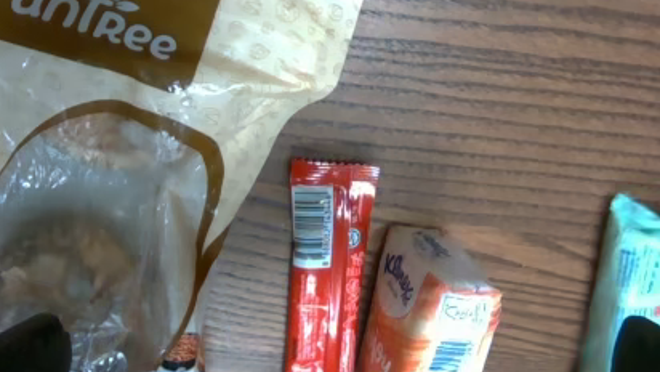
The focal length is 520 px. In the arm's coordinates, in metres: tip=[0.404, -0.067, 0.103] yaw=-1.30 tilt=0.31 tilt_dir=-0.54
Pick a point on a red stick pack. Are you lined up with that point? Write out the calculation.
Red stick pack: at (330, 188)
Going straight down, the gripper lands at: (266, 180)
Gap right in the image ≈ 0.022 m
Gap up in the image ≈ -0.002 m
Image right, in the arm's axes = (cos(yaw), sin(yaw)) = (cos(-1.30), sin(-1.30)) = (0.267, -0.964)
Image up, in the arm's axes = (-sin(yaw), cos(yaw)) = (0.964, 0.267)
Move = gap right * image right + gap up * image up = 0.022 * (0.267, -0.964) + (-0.002) * (0.964, 0.267) = (0.004, -0.022) m
Target = tip + move = (0.404, -0.067) + (0.004, -0.022) = (0.408, -0.089) m
Length of the move = sqrt(0.004^2 + (-0.022)^2) = 0.022 m
Lined up (within 0.02 m)? 0.022 >= 0.02, so no
